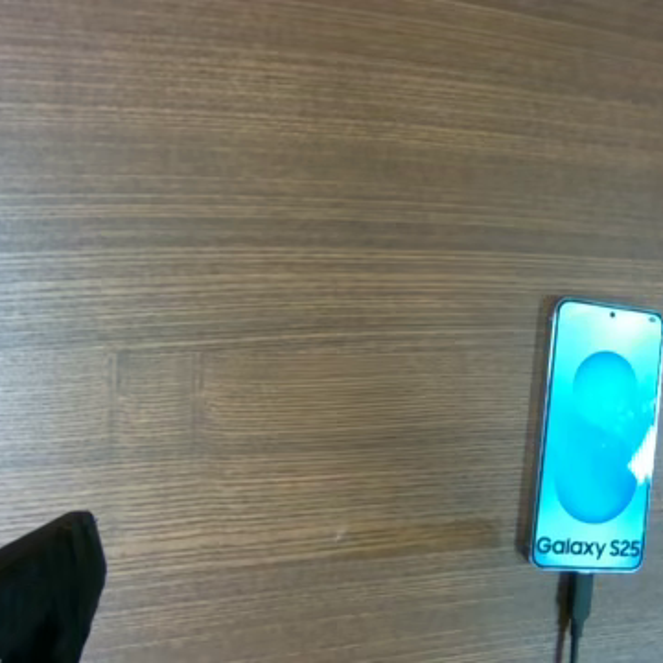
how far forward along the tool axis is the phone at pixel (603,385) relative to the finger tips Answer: 213 millimeters
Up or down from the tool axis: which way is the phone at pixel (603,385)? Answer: down
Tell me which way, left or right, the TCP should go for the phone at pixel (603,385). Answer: right
